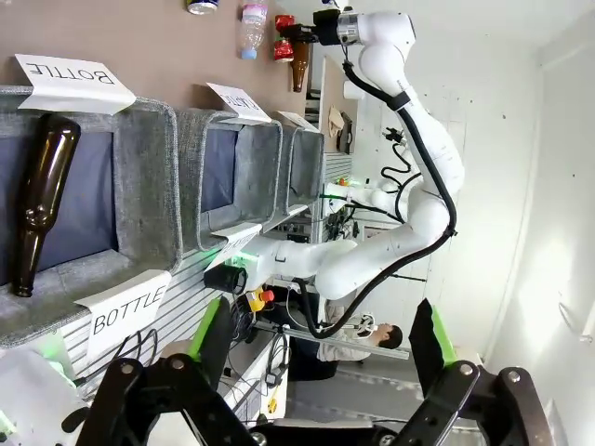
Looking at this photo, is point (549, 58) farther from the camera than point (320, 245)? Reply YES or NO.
YES
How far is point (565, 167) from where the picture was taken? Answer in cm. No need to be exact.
213 centimetres
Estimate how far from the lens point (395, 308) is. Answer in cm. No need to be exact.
367 centimetres
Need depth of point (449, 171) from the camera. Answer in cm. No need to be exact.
68 centimetres
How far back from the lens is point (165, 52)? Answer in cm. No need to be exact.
46 centimetres
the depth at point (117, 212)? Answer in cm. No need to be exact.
43 centimetres
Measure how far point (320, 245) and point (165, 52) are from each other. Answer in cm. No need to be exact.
72 centimetres
